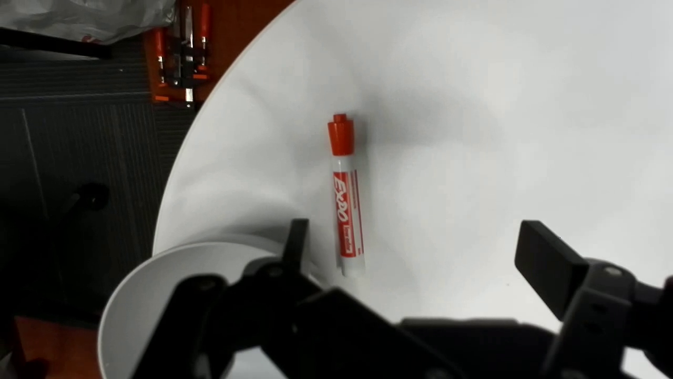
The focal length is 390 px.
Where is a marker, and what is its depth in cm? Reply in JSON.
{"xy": [342, 132], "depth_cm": 26.6}
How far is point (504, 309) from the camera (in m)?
0.309
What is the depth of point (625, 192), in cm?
28.1
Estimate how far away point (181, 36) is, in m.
0.916
